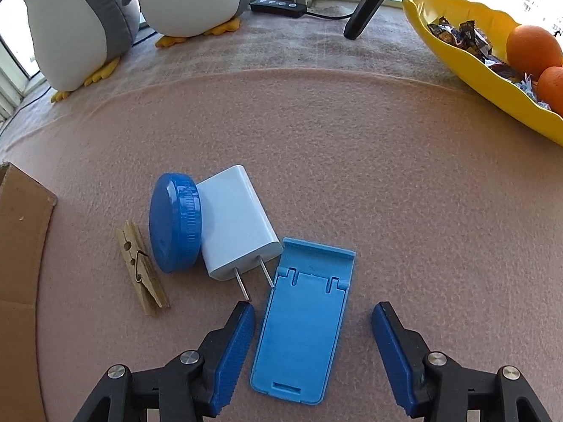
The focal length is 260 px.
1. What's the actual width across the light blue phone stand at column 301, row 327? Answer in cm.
roughly 3.6 cm
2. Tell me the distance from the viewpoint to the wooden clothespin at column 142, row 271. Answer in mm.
roughly 118 mm
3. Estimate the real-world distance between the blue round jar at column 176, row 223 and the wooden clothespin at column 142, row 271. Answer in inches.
roughly 1.8 in
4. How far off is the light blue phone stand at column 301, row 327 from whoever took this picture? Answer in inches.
roughly 4.6 in
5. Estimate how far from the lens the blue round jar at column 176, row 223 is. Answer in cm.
roughly 10.0 cm
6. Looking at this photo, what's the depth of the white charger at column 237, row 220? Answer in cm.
roughly 11.4 cm
